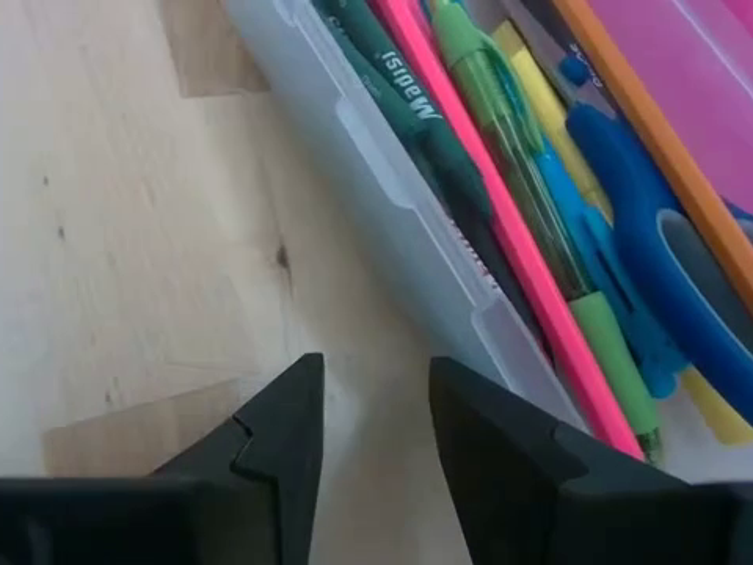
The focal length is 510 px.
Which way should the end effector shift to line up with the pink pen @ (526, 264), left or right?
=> I'd say right.
